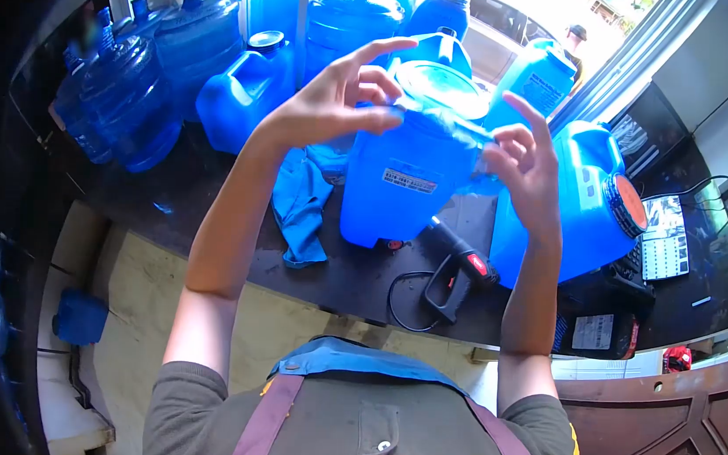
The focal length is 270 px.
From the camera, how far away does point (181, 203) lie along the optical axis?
0.893 meters

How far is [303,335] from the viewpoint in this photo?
1.358 metres

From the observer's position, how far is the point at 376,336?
53.65 inches

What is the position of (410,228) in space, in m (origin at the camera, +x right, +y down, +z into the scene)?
(0.093, 0.003, 0.541)

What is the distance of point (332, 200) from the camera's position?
665 millimetres

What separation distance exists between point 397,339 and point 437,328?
0.896 metres

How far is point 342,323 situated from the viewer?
1374mm

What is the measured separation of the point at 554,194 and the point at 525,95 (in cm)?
68.3

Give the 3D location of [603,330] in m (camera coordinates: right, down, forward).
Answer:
(0.651, 0.275, 0.479)

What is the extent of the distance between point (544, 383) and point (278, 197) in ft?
2.117

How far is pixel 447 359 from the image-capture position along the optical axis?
4.461 feet

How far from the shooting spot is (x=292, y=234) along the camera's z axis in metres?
0.607

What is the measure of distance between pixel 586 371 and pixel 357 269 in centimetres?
163.2

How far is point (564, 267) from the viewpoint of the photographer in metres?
0.461

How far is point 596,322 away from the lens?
0.520m

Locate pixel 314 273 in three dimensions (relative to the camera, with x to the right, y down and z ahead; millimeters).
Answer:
(-112, 102, 592)
